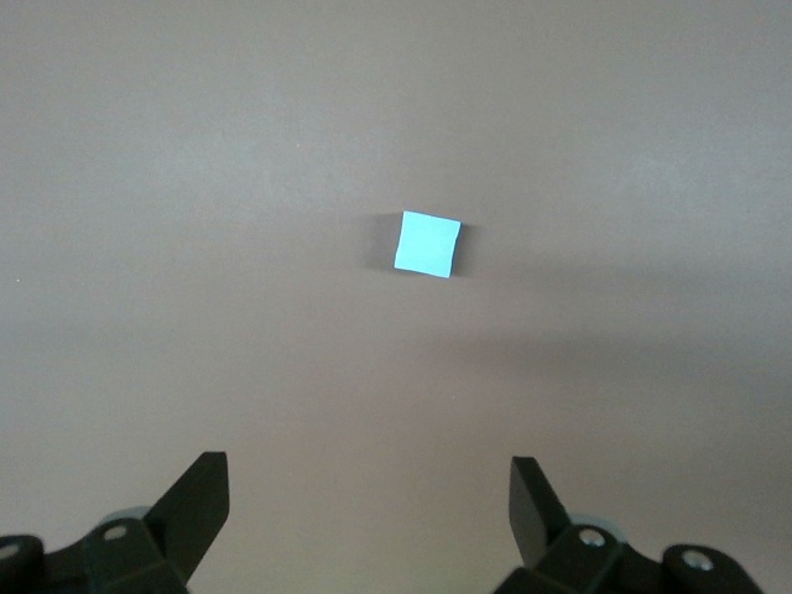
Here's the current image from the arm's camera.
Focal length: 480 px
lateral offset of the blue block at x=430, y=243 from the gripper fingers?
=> right by 4.1 centimetres
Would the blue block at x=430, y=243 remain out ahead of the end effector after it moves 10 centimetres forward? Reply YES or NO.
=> YES
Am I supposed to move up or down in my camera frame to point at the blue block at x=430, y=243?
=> up
